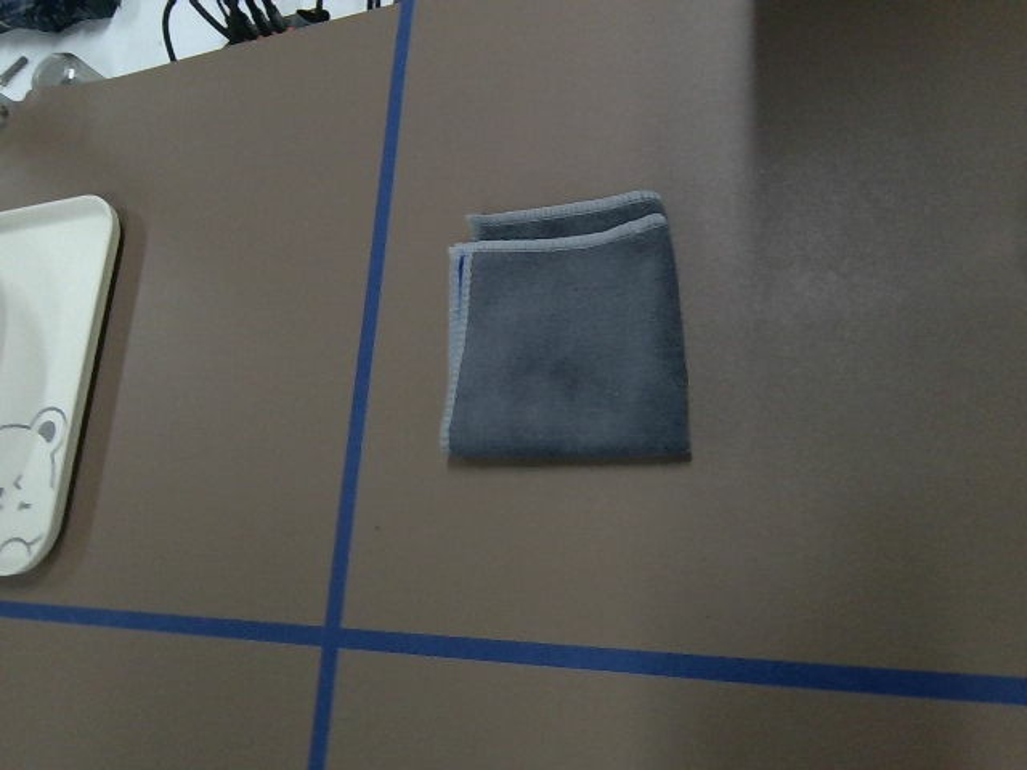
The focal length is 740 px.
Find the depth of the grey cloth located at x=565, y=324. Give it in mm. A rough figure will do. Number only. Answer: 376
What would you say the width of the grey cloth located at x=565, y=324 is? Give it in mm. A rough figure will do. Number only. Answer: 122
